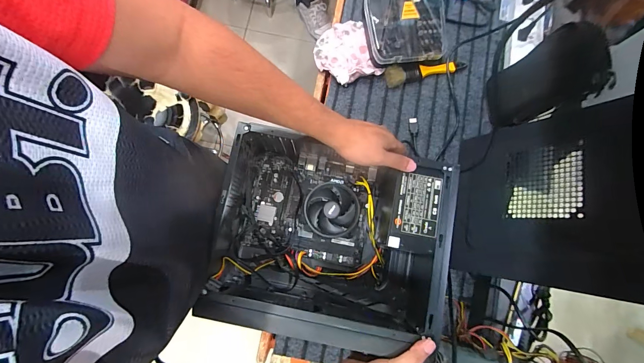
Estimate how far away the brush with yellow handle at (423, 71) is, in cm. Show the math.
Edge pixels: (385, 83), (465, 63)
True span ≈ 17.9 cm
Span in pixels = √((465 - 385)² + (83 - 63)²) = 82 px
Focal length ≈ 310 px
Depth = focal length × true span / span in pixels = 310 × 17.9 / 82 = 67.7 cm
